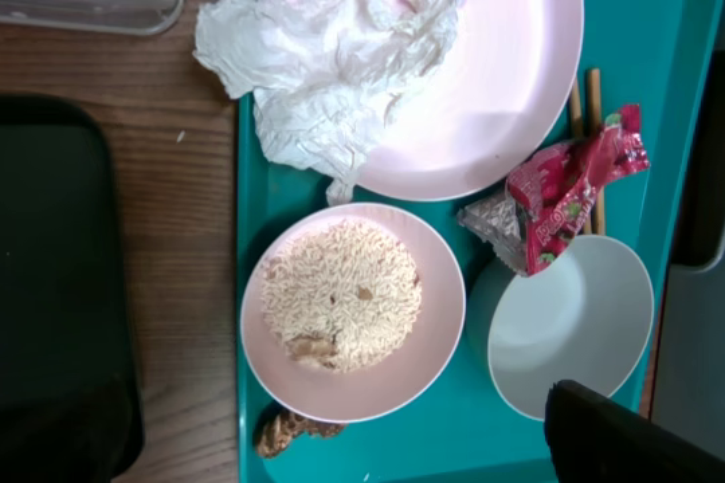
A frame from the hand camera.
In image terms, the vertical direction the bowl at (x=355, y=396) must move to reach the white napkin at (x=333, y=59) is up.
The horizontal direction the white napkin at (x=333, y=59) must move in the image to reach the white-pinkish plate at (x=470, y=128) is right.
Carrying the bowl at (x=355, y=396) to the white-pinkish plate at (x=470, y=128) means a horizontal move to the right in the frame.
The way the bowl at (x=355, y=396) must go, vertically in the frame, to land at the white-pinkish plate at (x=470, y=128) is up.
